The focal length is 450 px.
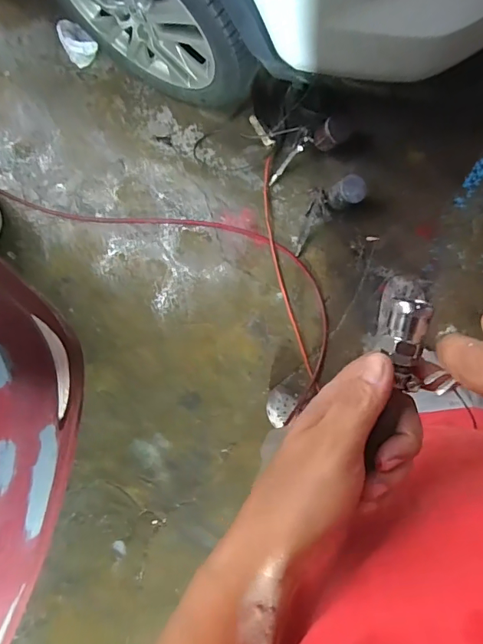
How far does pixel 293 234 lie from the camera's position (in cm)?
142.6

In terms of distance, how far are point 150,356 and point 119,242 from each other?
40.0 centimetres

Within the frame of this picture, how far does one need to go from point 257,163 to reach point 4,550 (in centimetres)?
123.0

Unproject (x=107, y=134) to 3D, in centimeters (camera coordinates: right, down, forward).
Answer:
(-45.6, -63.8, 152.8)

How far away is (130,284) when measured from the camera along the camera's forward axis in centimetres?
148.6

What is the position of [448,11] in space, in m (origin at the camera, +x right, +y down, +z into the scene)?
(0.394, -0.591, 0.855)

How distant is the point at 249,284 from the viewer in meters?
1.435

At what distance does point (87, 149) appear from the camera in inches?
60.29

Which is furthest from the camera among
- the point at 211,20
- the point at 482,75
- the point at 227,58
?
the point at 482,75

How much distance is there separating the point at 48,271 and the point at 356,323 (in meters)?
1.045

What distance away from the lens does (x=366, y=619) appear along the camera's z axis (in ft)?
0.827

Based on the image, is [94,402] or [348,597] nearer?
[348,597]

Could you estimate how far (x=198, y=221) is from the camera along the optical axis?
1.472 meters

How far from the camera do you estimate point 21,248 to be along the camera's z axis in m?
1.553

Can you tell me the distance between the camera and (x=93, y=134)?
153.9 cm

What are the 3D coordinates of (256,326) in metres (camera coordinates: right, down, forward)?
(0.047, 0.013, 1.418)

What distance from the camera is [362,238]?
55.23 inches

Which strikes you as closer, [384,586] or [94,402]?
[384,586]

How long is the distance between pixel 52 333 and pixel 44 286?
62.8 cm

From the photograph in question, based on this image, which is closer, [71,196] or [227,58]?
[227,58]

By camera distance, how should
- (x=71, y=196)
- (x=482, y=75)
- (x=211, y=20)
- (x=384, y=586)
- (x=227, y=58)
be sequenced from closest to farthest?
(x=384, y=586), (x=211, y=20), (x=227, y=58), (x=482, y=75), (x=71, y=196)

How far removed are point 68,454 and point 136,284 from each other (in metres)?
0.621

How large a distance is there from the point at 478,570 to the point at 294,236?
4.054ft
